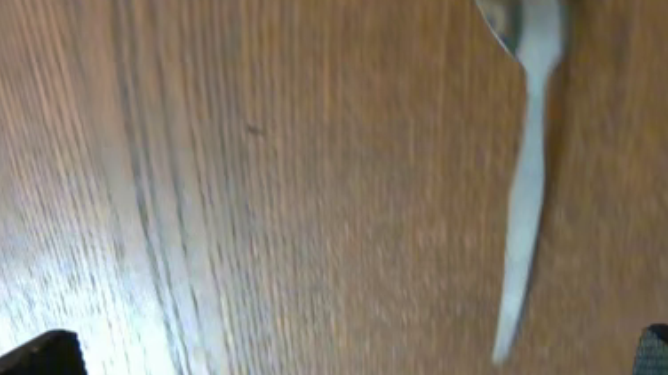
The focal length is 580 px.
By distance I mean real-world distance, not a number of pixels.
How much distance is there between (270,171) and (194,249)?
37mm

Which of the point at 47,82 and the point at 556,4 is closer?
the point at 556,4

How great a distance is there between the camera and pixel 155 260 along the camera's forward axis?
185 millimetres

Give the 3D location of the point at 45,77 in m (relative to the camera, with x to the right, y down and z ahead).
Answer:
(-0.080, -0.031, 0.163)

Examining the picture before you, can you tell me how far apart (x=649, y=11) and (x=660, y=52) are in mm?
11

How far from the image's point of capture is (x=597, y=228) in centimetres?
16.5

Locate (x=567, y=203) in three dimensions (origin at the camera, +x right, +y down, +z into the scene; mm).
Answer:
(67, 5, 163)

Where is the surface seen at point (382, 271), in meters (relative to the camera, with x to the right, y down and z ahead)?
(0.015, 0.025, 0.178)

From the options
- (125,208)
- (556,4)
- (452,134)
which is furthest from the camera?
(125,208)

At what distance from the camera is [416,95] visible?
0.154 m

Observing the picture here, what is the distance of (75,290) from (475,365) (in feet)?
0.434

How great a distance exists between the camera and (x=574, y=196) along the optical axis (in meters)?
0.162

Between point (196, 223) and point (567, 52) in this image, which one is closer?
point (567, 52)

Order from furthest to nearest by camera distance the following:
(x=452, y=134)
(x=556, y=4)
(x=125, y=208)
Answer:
(x=125, y=208)
(x=452, y=134)
(x=556, y=4)

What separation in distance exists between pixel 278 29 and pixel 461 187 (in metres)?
0.067

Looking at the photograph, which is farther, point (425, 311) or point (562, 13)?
point (425, 311)

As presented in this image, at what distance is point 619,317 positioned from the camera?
177mm

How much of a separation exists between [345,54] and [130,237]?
0.290ft

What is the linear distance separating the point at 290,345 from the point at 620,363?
10.7cm

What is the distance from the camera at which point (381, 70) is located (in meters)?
0.153

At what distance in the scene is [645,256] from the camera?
168mm

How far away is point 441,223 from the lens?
17.0 cm

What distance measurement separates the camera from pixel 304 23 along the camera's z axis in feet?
0.491
